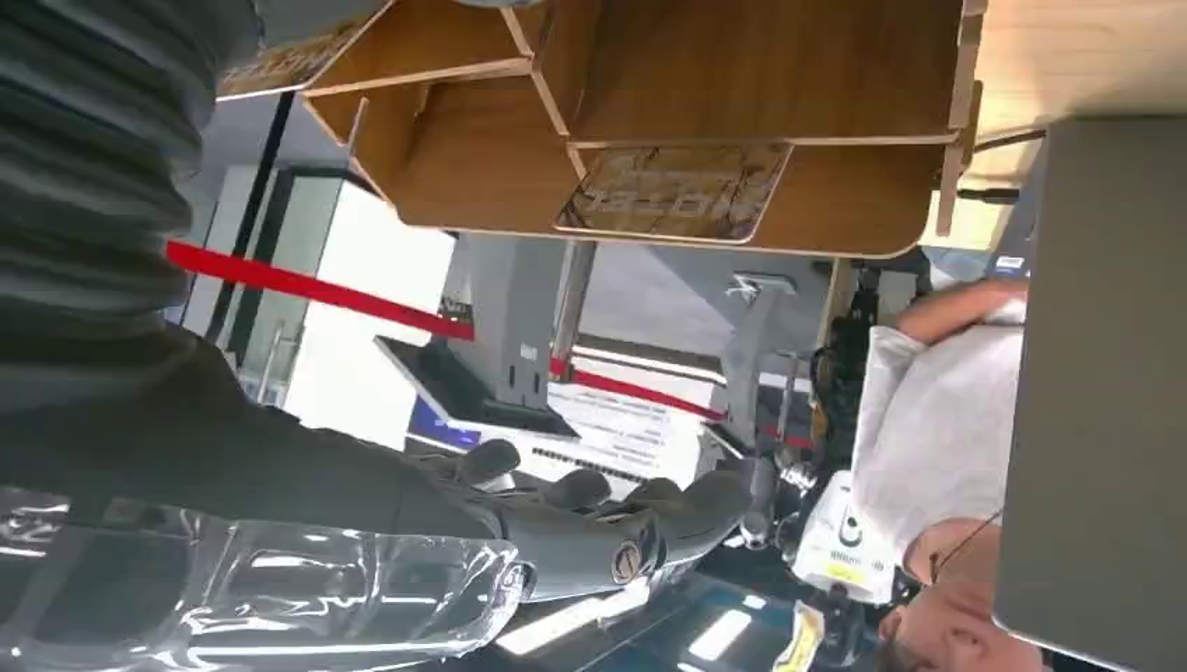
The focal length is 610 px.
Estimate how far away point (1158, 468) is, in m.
0.207
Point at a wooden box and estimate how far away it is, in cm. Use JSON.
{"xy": [728, 84], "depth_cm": 16.0}
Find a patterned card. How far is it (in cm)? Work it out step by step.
Position in the image: (678, 192)
Opposite edges: (573, 192), (773, 192)
Apparent size = 773 - 573 = 200 px
True size: about 5.3 cm
Distance from the camera = focal length * true size / apparent size = 610 * 5.3 / 200 = 16.2 cm
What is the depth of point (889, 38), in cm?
14.5
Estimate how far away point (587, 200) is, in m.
0.161
